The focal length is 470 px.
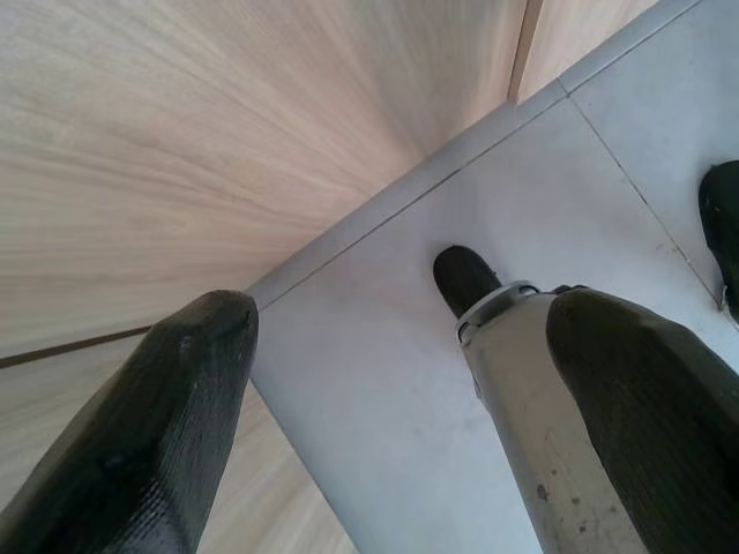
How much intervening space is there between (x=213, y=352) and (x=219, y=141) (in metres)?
0.218

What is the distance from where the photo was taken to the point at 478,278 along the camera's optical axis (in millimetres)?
563

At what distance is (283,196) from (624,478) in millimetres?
364

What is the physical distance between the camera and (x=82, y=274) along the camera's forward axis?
315 millimetres

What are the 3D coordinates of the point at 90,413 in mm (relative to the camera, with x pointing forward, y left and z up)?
(60, 36, -18)

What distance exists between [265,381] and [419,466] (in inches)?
10.04

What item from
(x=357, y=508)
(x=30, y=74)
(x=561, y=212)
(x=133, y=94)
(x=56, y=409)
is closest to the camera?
(x=30, y=74)

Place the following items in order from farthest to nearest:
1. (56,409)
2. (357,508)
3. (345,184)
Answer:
(357,508) → (345,184) → (56,409)

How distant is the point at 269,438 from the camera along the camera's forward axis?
635mm

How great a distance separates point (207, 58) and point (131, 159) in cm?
6.8

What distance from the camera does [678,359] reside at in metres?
0.067

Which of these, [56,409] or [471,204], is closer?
[56,409]

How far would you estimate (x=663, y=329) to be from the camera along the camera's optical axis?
7.3 centimetres

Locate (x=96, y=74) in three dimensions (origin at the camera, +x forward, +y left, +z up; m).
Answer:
(0.174, 0.102, 0.075)

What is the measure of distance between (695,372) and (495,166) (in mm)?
575

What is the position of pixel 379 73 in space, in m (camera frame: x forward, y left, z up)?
(0.303, -0.007, 0.132)

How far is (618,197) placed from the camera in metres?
0.581

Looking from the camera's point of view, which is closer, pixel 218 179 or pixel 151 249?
pixel 218 179

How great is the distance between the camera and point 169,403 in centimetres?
6.1

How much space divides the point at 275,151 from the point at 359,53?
3.45 inches

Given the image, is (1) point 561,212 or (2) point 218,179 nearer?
(2) point 218,179

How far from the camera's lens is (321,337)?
0.670 metres

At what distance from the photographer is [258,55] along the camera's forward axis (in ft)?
0.713
